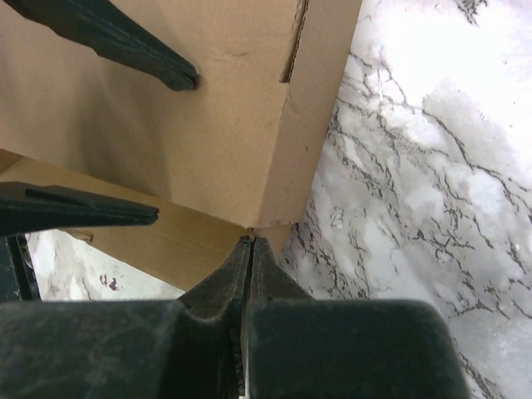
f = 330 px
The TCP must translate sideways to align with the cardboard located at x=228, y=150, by 1 cm left.
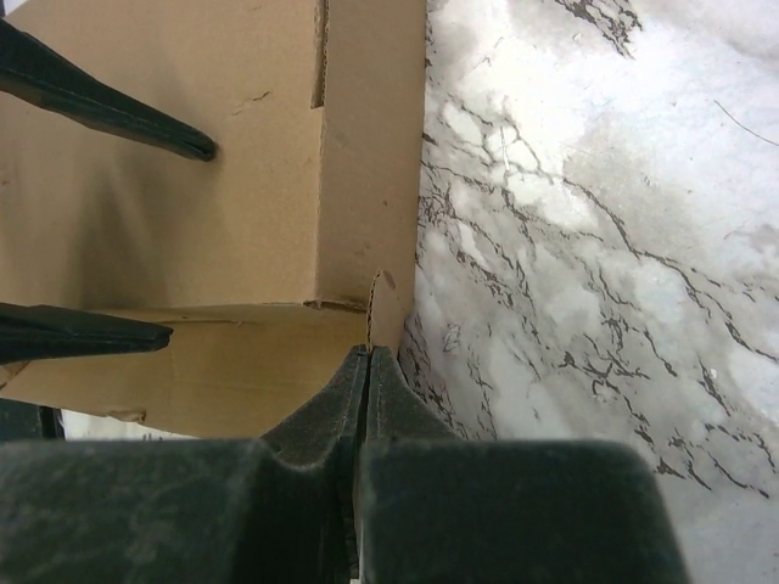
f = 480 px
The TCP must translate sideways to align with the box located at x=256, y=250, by 4 cm left.
